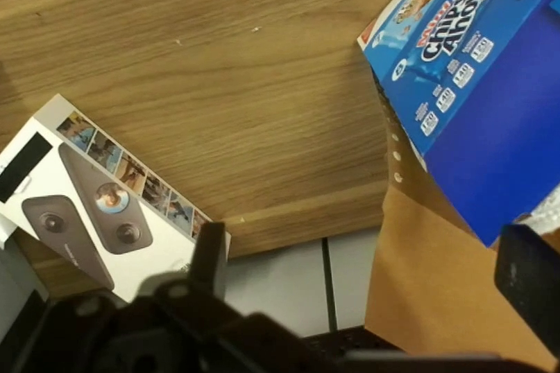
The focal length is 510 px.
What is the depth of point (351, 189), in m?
0.537
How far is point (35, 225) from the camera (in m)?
0.490
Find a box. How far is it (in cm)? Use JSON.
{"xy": [66, 182], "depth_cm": 46.5}
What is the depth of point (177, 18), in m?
0.453
